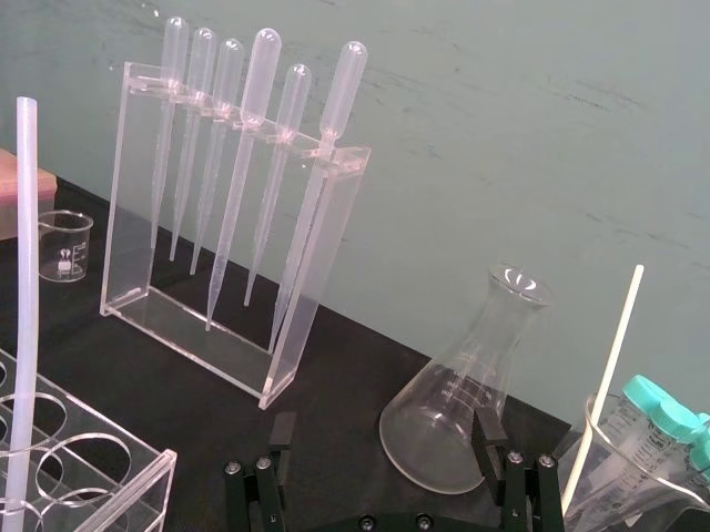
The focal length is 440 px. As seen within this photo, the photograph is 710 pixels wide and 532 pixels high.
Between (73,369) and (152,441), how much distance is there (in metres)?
0.079

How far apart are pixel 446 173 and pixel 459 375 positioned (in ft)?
1.355

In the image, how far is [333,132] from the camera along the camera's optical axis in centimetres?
25.2

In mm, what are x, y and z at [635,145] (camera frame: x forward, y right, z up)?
(532, 339, 157)

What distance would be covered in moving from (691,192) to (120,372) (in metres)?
0.633

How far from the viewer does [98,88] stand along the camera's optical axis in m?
0.786

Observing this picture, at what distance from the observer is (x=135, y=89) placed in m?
0.270

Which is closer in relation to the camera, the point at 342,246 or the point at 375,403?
the point at 375,403

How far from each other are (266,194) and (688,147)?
20.48 inches

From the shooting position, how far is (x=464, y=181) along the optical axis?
0.622 meters

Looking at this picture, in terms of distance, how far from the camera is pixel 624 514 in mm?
258

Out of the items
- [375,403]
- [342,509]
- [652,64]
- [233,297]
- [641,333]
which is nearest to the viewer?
[342,509]

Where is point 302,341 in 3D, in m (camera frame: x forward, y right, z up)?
(0.323, -0.042, -0.051)

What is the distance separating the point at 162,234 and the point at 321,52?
0.365m

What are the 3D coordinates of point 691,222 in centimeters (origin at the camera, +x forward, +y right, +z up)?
(53.2, 40.8, 6.3)

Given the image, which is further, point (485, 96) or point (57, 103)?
point (57, 103)

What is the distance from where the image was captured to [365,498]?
0.271 metres

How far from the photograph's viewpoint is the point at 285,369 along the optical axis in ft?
1.045

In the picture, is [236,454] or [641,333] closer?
[236,454]

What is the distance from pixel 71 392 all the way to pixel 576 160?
58.6 cm

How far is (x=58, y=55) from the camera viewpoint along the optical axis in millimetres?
794

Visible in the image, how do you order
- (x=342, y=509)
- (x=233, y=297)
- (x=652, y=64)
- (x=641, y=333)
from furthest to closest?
(x=641, y=333) > (x=652, y=64) > (x=233, y=297) > (x=342, y=509)

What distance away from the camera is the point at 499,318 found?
0.262 m
